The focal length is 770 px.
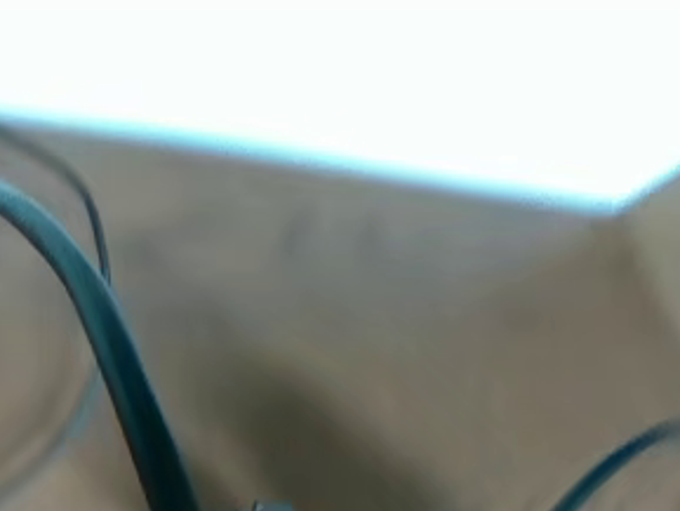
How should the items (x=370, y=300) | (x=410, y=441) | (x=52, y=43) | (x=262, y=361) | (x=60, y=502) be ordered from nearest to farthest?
(x=60, y=502) < (x=52, y=43) < (x=262, y=361) < (x=410, y=441) < (x=370, y=300)

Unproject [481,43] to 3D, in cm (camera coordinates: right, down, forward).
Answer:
(10.3, -16.0, 60.5)

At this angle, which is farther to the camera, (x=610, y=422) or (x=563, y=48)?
(x=610, y=422)

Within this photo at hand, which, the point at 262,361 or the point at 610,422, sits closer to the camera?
the point at 262,361

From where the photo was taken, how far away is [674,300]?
3.147ft

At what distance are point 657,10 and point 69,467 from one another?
55.7 centimetres

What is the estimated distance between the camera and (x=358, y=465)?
521 mm

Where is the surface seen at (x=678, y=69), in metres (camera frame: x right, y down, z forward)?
(0.301, -0.168, 0.749)

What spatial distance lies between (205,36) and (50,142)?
12.2 cm

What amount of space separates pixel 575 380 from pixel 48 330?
510mm

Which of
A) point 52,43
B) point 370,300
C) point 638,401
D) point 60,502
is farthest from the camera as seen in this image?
point 638,401

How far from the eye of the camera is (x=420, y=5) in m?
0.539

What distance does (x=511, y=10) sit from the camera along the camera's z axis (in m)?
0.582

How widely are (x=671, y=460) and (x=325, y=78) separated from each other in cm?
51.5

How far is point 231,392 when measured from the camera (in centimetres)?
48.0

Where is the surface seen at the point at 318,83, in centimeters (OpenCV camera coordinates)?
(-1.8, -12.8, 58.0)

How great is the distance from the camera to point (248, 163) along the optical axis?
23.54 inches

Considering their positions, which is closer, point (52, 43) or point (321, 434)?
point (52, 43)

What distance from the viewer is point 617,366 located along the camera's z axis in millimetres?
811

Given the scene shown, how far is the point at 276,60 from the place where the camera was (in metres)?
0.536

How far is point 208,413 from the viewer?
18.11 inches

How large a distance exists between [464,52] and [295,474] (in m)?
0.343

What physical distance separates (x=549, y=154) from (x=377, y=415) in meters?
0.394
